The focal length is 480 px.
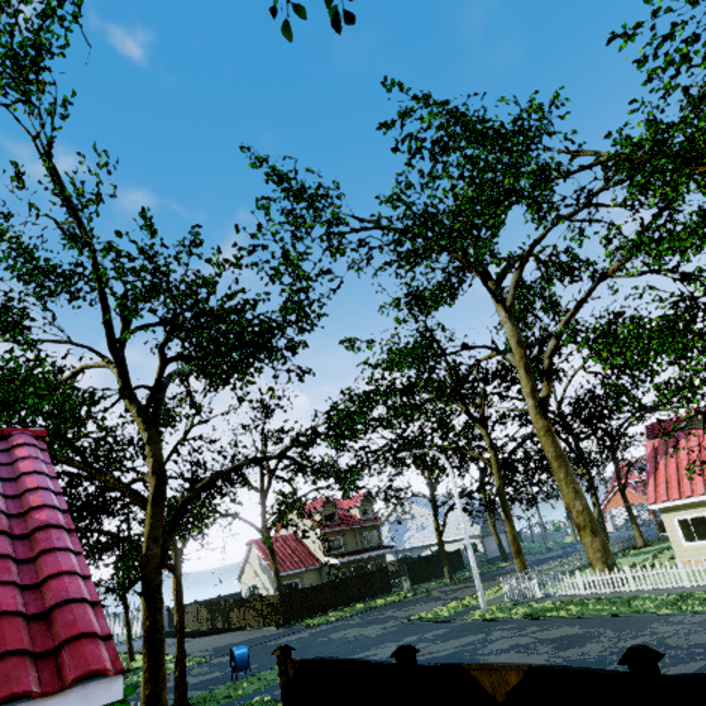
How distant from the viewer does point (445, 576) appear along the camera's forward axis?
4100 centimetres

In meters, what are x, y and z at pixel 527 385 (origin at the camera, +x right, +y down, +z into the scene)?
(9.84, 1.92, 27.00)

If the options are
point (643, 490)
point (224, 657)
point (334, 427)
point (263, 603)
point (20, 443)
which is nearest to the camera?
point (20, 443)

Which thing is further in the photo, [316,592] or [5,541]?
[316,592]

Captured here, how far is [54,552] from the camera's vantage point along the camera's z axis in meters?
5.07

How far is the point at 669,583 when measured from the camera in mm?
19676

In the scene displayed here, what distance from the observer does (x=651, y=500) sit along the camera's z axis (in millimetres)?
23981

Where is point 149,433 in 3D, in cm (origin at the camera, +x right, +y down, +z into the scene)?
(-462, 186, 1076)

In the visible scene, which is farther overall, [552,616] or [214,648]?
[214,648]

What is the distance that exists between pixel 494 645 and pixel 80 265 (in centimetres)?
1782

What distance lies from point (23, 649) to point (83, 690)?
0.62m

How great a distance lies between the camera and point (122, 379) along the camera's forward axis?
11.5 m

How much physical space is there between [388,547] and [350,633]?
893 inches

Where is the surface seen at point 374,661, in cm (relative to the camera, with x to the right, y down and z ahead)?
(31, 447, 652)

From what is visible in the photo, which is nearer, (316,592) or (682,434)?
(682,434)

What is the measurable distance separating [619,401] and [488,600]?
49.8 feet

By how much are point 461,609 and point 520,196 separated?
72.9 ft

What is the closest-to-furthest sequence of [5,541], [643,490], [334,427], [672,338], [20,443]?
[5,541] < [20,443] < [672,338] < [334,427] < [643,490]

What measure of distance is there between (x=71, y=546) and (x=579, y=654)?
1462cm

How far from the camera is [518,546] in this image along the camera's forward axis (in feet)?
105

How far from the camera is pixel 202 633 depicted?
38132 mm

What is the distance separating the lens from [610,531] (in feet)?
207

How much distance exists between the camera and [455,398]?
129 feet
